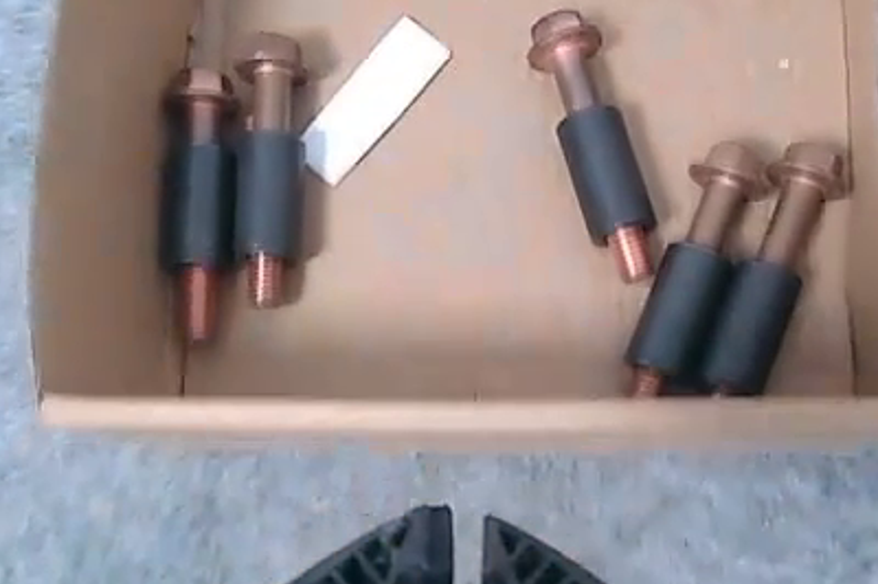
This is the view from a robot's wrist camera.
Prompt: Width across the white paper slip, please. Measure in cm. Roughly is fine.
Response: Somewhere near 2 cm.

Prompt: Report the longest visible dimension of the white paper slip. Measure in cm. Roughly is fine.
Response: Somewhere around 5 cm.

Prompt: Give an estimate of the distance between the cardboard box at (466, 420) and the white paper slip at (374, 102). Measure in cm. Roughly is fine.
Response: Around 13 cm.

